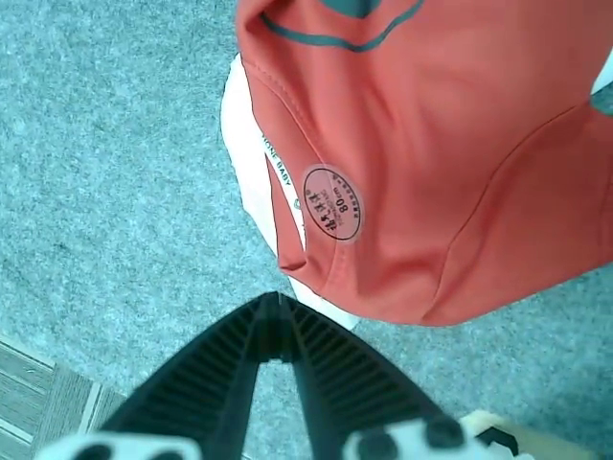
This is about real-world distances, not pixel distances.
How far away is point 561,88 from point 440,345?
0.14 metres

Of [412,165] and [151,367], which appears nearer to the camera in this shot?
[412,165]

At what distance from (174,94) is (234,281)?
0.12 m

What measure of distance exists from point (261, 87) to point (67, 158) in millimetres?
157

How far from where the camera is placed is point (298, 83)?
0.19 m

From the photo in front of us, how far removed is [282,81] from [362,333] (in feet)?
0.47

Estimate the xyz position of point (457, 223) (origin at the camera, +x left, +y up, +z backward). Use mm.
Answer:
(-73, 3, -207)

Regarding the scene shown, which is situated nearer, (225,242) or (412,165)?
(412,165)

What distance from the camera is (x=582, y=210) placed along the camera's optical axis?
0.686 feet

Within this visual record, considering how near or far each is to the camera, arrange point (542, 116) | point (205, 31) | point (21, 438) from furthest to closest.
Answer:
point (21, 438)
point (205, 31)
point (542, 116)

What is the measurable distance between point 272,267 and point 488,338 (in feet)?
0.41

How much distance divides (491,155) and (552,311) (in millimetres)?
92

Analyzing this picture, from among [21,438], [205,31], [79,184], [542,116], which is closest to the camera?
[542,116]

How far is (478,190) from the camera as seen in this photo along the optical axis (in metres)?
0.21

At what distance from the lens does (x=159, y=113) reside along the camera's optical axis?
25.7cm

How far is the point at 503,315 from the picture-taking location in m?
0.23

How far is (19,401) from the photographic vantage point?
3.626 feet

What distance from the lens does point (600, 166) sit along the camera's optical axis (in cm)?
20.7

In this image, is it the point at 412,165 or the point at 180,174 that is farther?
the point at 180,174

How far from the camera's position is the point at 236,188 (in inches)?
9.98

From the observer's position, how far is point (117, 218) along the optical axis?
27.1 centimetres

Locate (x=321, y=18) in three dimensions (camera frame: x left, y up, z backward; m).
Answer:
(-0.007, 0.093, -0.191)

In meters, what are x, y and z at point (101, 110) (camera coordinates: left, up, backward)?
(0.124, 0.073, -0.264)
